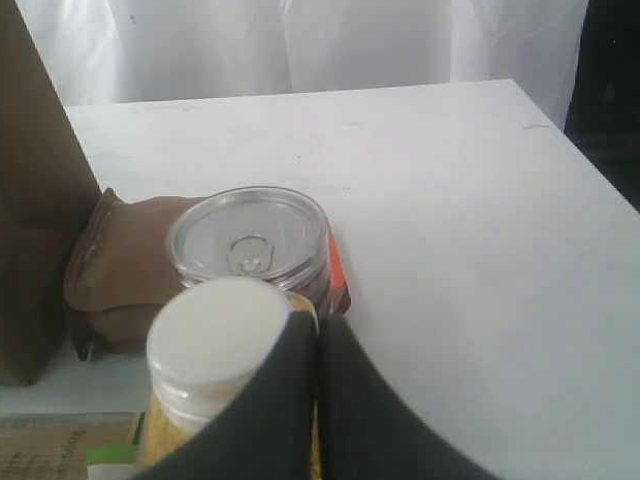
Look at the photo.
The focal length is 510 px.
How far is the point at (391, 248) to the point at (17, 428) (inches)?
10.5 in
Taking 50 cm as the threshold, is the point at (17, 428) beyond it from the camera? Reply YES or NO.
NO
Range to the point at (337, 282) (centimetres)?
33.4 cm
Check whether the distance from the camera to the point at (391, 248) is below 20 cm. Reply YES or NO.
NO
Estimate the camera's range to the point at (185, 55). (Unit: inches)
29.4 in
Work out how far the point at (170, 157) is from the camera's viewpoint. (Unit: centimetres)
55.9 cm
